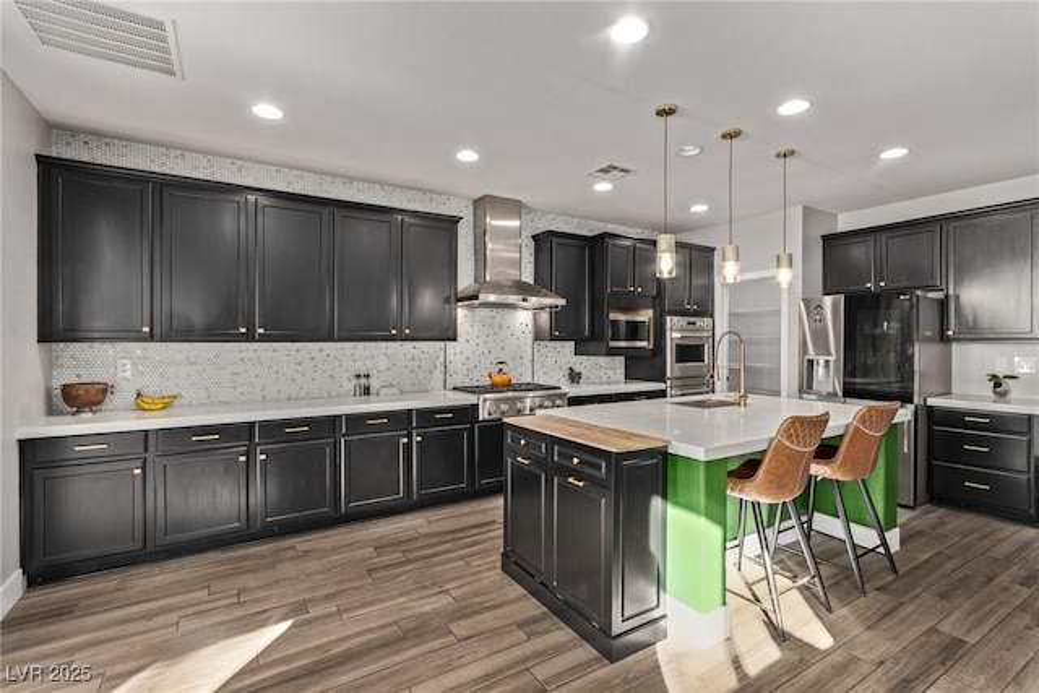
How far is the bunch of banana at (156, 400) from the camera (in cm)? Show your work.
Opposite edges: (134, 400), (174, 403)
Physical size ≈ 28.1 cm
Apparent size = √((174 - 134)² + (403 - 400)²) = 40 px
Focal length ≈ 510 px
Depth = focal length · physical size / apparent size = 510 · 28.1 / 40 = 358.3 cm
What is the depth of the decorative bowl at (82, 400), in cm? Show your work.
Opposite edges: (59, 392), (112, 390)
Physical size ≈ 33.7 cm
Apparent size = √((112 - 59)² + (392 - 390)²) = 53 px
Depth = focal length · physical size / apparent size = 510 · 33.7 / 53 = 324.3 cm
